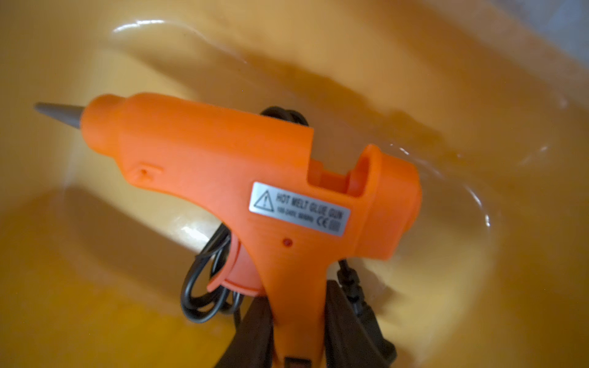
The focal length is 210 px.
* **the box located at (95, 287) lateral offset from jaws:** left by 106 millimeters
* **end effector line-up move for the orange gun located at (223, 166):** left by 21 millimeters and up by 65 millimeters
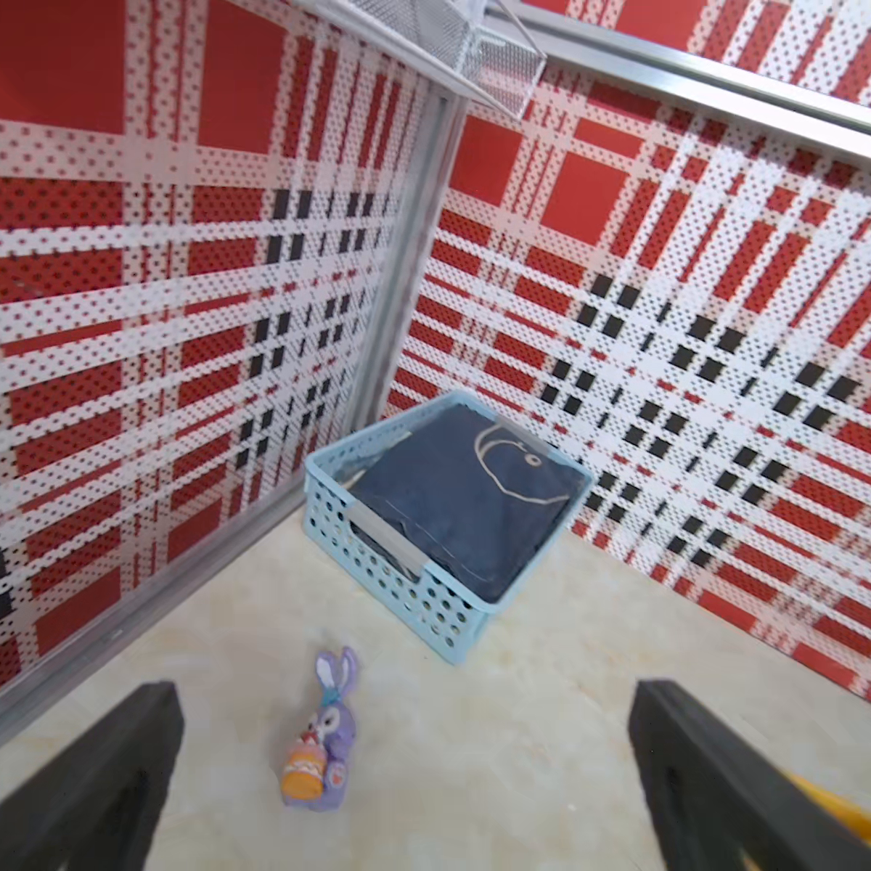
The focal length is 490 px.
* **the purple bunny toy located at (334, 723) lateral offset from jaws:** left by 43 millimeters
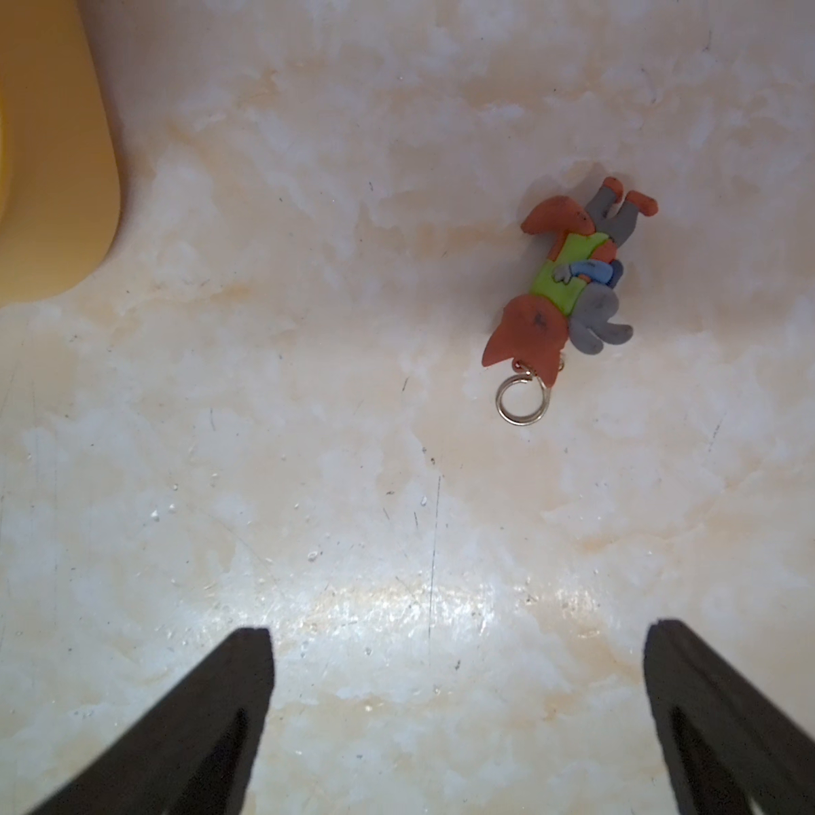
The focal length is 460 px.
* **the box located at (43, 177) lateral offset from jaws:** left by 122 millimeters
